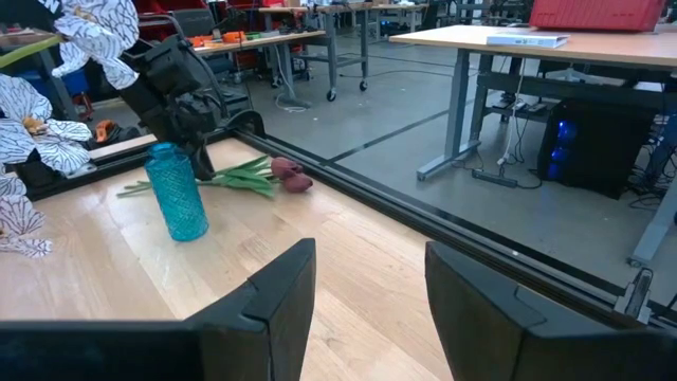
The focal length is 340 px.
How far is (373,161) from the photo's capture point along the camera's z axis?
2.57 meters

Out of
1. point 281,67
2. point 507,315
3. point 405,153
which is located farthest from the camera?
point 281,67

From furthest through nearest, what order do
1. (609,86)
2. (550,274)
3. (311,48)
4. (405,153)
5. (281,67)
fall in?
(311,48)
(281,67)
(405,153)
(609,86)
(550,274)

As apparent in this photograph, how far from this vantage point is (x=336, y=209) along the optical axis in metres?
0.53

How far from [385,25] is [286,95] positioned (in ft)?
13.65

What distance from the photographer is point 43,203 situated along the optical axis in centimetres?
59.0

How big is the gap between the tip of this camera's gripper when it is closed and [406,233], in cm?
37.6

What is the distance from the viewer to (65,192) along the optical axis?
625mm

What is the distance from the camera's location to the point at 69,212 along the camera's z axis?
0.56m

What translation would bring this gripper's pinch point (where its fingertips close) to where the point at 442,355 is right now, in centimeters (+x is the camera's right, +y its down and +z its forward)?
(8.4, 13.3, 20.8)

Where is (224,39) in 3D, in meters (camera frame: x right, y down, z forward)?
(-1.053, -1.384, 3.083)

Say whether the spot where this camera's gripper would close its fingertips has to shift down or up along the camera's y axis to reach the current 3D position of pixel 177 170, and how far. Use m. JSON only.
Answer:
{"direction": "up", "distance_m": 0.046}

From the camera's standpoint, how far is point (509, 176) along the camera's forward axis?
2286 millimetres

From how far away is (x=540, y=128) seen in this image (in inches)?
108.30

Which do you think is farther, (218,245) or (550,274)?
(218,245)

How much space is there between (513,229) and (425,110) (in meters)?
1.98

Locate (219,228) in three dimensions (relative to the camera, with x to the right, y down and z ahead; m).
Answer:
(-0.180, 0.053, 0.505)

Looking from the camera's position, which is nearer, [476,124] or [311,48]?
[476,124]

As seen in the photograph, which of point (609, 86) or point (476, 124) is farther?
point (476, 124)

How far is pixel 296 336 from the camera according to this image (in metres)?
0.08

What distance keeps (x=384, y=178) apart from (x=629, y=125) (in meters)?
1.39

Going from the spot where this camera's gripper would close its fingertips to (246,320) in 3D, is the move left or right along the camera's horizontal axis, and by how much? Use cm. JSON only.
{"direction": "left", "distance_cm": 2.6}

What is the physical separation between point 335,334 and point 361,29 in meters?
4.15

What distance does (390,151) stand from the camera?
270.1cm

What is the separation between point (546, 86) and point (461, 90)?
0.51 m

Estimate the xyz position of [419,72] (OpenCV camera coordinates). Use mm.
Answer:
(1121, -1708, 4863)

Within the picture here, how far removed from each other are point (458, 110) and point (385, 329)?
7.112 feet
